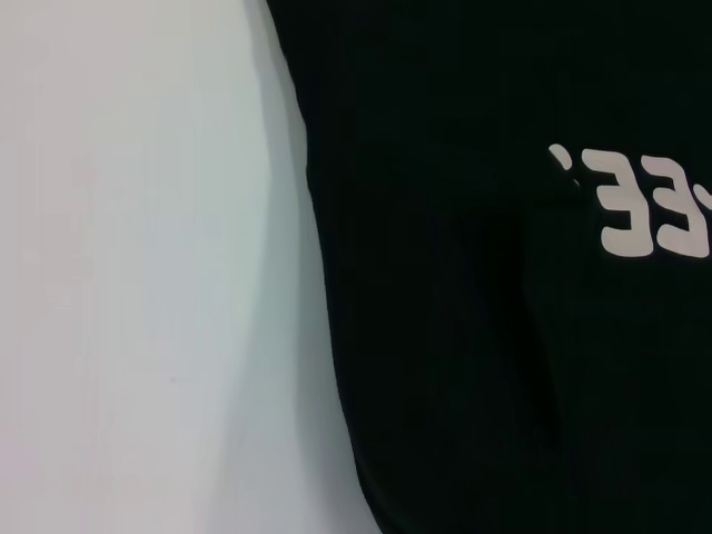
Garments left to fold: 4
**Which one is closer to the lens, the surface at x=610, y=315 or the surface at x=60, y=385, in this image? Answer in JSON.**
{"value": "surface at x=60, y=385"}

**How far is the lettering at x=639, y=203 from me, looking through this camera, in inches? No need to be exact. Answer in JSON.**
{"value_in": 13}

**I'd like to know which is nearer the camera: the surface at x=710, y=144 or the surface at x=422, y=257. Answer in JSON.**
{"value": "surface at x=422, y=257"}

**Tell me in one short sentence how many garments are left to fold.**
There are 4 garments left to fold.

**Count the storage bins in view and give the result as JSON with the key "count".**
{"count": 0}

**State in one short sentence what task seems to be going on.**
A dark piece of fabric, possibly a garment, seems to be being handled or folded on a white surface.

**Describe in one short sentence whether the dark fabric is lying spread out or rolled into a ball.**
The dark fabric is lying spread out, with a few creases.

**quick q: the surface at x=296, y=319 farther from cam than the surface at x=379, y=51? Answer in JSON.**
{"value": false}

